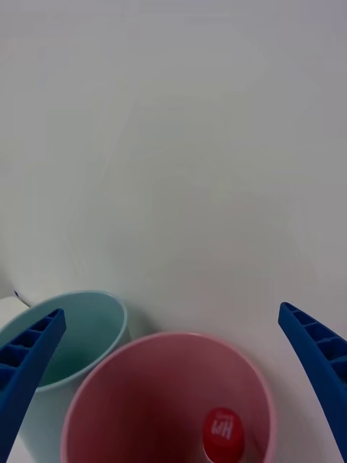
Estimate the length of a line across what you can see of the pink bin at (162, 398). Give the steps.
Real size ≈ 16.3 cm
Edges: (74, 397), (271, 397)
Size in the image = 271 - 74 = 197 px
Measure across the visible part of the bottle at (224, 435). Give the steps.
Real size ≈ 3.0 cm
Edges: (203, 435), (243, 435)
Size in the image = 243 - 203 = 40 px
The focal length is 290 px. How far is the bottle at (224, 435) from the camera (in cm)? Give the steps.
Distance = focal length · real size / size in the image = 290 · 3.0 / 40 = 21.8 cm
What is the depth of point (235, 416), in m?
0.22
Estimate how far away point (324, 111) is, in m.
0.17
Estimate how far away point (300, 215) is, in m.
0.20
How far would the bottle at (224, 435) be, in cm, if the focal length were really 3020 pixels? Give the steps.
Distance = focal length · real size / size in the image = 3020 · 3.0 / 40 = 226.5 cm
